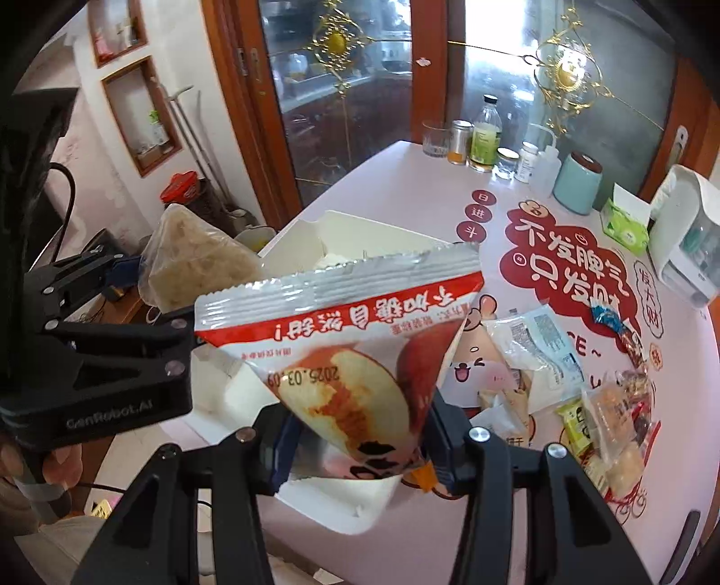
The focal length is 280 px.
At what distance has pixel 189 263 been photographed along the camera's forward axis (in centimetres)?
13.5

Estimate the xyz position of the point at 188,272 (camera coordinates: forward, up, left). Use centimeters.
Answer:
(13.6, 2.2, 10.0)

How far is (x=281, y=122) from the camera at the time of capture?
0.86 metres

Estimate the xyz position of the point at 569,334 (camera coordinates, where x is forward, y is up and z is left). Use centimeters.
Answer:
(31.8, -3.6, -30.6)

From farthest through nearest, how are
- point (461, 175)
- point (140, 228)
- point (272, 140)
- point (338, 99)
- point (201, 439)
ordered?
point (140, 228), point (272, 140), point (338, 99), point (461, 175), point (201, 439)

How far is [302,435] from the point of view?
95 mm

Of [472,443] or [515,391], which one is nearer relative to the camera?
[472,443]

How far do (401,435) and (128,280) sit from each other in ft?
0.59

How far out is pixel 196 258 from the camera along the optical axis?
136 millimetres

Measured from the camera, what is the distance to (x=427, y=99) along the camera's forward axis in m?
0.55

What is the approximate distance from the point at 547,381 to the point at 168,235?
0.36 metres

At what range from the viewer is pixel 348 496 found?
0.24 metres

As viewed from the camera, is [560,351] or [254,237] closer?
[560,351]

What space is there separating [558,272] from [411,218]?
283 millimetres

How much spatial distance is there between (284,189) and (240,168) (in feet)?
0.84

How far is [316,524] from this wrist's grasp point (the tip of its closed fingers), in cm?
21.5

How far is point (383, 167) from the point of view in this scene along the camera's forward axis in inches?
23.21

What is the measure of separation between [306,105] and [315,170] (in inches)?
11.52

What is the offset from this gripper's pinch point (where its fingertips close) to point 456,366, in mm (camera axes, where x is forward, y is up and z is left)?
(184, -31, -114)

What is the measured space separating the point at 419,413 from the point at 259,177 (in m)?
1.31

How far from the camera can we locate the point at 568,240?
1.403ft

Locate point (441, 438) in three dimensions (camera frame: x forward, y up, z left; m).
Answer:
(0.078, -0.041, -0.025)

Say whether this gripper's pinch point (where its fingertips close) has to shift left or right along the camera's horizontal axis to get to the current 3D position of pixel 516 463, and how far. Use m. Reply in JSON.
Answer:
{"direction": "right", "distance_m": 0.046}

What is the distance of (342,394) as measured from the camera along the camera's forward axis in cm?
7.0

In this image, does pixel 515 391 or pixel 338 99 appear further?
pixel 338 99

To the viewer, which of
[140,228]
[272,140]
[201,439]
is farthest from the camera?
[140,228]

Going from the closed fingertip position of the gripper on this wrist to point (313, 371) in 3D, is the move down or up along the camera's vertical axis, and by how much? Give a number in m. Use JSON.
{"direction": "up", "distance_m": 0.020}
